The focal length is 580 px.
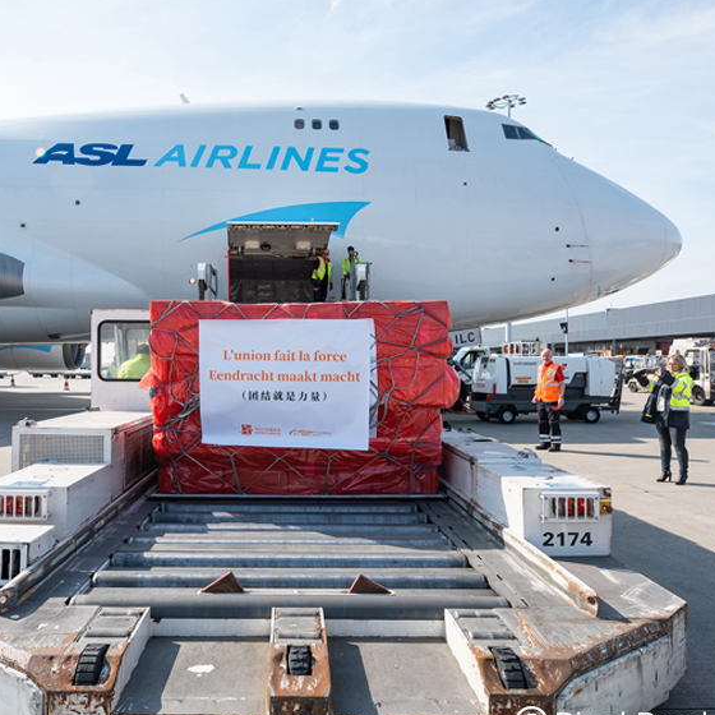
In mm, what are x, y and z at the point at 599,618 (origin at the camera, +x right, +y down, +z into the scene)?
(1039, 1122, 2498)

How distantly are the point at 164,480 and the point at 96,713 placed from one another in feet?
8.44

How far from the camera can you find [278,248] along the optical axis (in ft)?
34.8

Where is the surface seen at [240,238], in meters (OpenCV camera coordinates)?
(-2.14, -2.19, 10.56)

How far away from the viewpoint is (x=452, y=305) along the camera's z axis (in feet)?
40.4

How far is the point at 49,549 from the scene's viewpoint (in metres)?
2.95

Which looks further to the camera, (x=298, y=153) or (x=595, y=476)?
(x=298, y=153)

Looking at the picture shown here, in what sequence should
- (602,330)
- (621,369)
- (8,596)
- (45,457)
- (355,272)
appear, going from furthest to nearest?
(602,330) > (621,369) > (355,272) > (45,457) > (8,596)

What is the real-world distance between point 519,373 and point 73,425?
1241 centimetres

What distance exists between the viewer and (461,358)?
18.9 m

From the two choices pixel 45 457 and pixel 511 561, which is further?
pixel 45 457

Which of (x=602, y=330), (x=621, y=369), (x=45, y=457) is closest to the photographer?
(x=45, y=457)

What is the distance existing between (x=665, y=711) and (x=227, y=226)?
903 centimetres

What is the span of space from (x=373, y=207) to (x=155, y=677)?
10182 mm

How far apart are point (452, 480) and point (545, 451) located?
620 cm

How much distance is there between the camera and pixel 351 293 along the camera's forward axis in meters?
10.3

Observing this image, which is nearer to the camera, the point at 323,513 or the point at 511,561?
the point at 511,561

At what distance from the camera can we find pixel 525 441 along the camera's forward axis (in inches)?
460

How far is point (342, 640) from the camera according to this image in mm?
2479

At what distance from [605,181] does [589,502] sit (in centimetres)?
1119

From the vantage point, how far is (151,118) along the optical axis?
11.6 m

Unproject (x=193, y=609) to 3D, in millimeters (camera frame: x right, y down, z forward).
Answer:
(-733, 1126, 2556)

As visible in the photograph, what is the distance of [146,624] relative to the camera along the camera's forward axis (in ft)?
7.80
